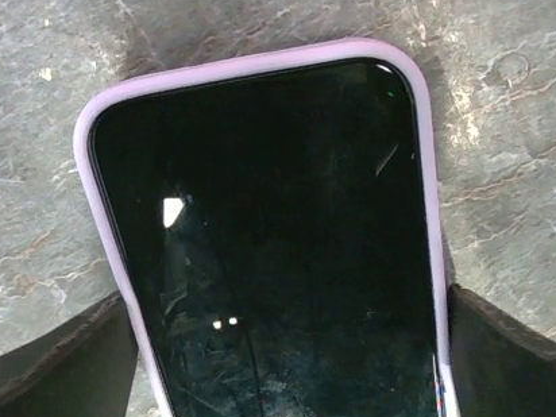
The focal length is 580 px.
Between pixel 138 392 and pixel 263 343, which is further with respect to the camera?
pixel 138 392

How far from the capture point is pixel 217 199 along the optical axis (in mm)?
130

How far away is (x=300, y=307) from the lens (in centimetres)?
13.9

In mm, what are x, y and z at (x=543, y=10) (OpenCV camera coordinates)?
(57, -43, 125)

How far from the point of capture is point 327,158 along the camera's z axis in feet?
0.42

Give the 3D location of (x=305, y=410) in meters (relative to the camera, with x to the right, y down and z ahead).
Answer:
(0.007, 0.053, 0.149)

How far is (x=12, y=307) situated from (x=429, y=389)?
0.11 m

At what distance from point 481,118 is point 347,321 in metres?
0.06

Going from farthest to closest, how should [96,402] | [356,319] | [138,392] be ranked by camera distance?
1. [138,392]
2. [356,319]
3. [96,402]

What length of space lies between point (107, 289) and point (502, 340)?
0.318ft

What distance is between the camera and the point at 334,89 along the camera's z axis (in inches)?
4.81

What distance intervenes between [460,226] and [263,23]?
0.07m

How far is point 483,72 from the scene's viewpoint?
129 mm

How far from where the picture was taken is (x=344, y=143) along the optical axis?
0.412 feet

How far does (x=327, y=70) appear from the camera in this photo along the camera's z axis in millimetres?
121

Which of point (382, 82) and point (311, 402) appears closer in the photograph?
point (382, 82)

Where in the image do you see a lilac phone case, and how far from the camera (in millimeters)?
(253, 60), 123 millimeters

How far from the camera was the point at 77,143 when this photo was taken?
0.418 ft
